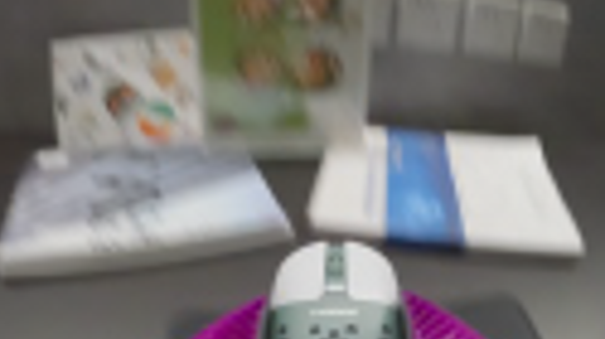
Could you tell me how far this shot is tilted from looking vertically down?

60 degrees

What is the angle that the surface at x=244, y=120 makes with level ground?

88 degrees

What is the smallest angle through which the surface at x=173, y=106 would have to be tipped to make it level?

73 degrees

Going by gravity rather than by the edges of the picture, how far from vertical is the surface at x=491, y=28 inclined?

0 degrees

